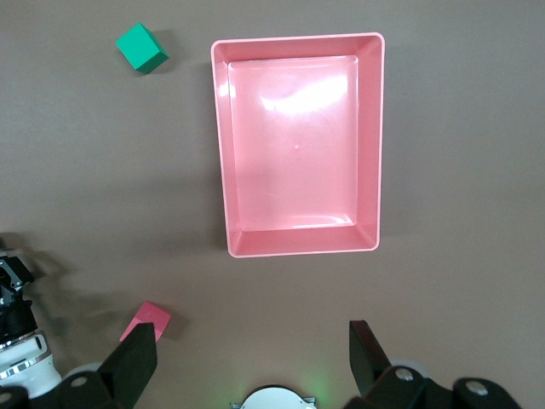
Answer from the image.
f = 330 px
Query: With the gripper opened to 20 inches, will the pink tray fit between the fingers?
a) Yes
b) No
Result: a) Yes
Query: depth from camera for the pink tray
a) 22.1 inches
b) 10.3 inches
Result: a) 22.1 inches
